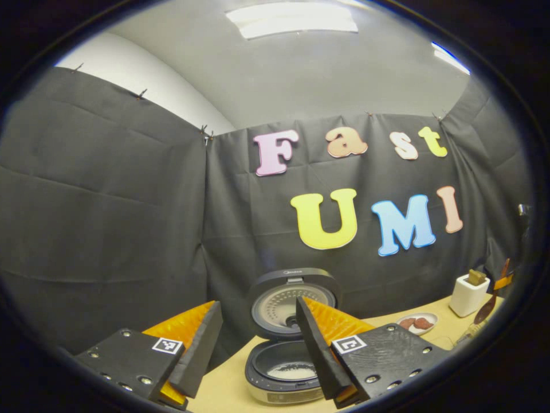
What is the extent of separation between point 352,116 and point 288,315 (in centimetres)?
146.7

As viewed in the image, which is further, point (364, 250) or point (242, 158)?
point (242, 158)

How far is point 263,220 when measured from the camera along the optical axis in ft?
3.42

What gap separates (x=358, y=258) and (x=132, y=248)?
1088 mm

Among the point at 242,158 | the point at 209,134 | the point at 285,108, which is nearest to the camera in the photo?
the point at 242,158

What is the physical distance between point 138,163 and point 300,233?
0.96m

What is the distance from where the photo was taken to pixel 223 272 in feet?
3.24

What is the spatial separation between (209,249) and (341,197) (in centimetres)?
85.9

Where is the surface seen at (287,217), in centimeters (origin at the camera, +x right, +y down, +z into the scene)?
(7.3, 7.1, 101.8)

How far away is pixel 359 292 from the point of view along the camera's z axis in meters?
0.79

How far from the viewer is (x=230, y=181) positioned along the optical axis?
3.889ft

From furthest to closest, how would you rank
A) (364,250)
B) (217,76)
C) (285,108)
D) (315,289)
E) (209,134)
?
1. (285,108)
2. (217,76)
3. (209,134)
4. (364,250)
5. (315,289)

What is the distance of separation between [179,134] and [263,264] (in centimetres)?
112.8

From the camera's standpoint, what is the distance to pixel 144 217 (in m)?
0.70

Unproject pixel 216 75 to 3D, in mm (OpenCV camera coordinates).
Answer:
(-780, -2152, 1884)

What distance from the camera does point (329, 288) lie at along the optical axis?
1.271 ft

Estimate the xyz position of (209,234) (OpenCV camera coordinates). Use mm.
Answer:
(-407, 199, 1078)

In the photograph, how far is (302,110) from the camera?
283.4cm

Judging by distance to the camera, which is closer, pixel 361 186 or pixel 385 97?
pixel 361 186

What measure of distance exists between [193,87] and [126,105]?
79.63 inches

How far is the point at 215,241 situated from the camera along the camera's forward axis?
3.469 feet

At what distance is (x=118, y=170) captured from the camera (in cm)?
59.2

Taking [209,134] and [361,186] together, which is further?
[209,134]
